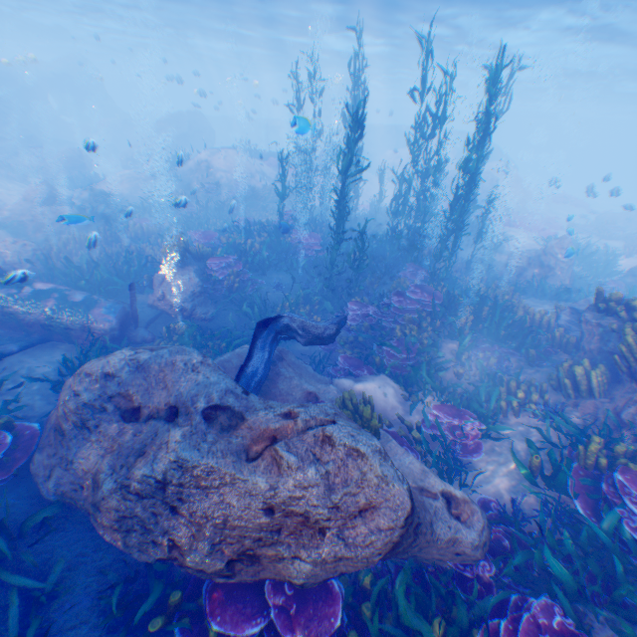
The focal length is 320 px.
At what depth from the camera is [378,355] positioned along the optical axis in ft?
30.4

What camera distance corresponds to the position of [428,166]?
38.2 feet

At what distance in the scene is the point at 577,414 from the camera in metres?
6.73

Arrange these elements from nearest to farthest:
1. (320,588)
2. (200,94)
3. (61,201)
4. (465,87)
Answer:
(320,588)
(61,201)
(200,94)
(465,87)

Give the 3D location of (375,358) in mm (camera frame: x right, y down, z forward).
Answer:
(1607, 1132, 8945)

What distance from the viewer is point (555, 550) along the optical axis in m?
4.86

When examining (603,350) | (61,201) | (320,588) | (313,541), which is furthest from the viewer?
(61,201)

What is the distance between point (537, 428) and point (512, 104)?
255 ft

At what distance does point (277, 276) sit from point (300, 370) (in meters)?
5.37

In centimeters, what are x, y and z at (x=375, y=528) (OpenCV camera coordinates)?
(65, 239, 363)

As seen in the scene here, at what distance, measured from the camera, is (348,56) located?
1407 inches

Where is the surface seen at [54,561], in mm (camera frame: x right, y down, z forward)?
(-3844, 3540, 4633)

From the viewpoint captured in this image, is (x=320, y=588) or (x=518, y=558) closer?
(x=320, y=588)

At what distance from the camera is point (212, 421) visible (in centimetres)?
461

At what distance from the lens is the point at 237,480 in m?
3.91

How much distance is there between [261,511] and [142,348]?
11.2 feet

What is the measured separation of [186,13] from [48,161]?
16850mm

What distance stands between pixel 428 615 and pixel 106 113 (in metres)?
52.6

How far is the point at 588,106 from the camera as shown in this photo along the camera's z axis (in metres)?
54.7

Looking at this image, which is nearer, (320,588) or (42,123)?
(320,588)

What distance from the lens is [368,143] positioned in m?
40.3

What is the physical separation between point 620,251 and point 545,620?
26225mm
